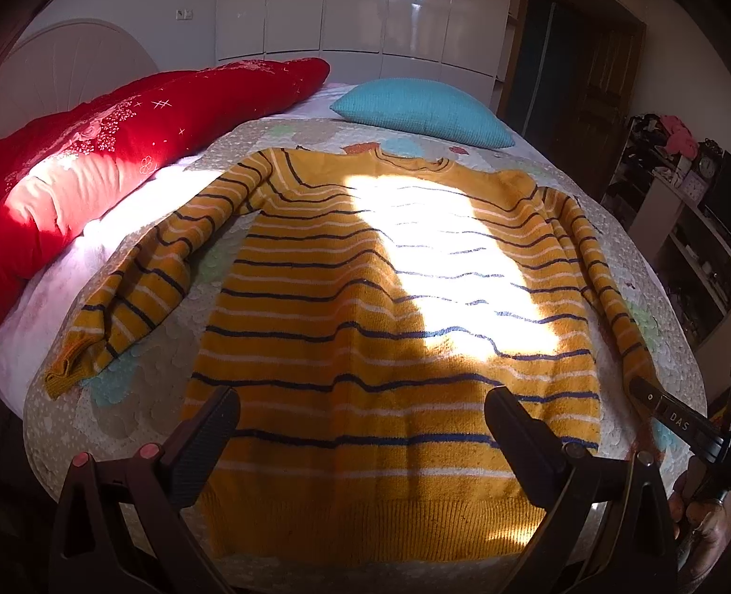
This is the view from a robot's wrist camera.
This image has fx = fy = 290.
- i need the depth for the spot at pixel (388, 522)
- 117 mm
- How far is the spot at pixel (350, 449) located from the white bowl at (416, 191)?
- Not in the image
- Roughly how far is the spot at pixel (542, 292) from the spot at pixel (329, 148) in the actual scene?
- 436 mm
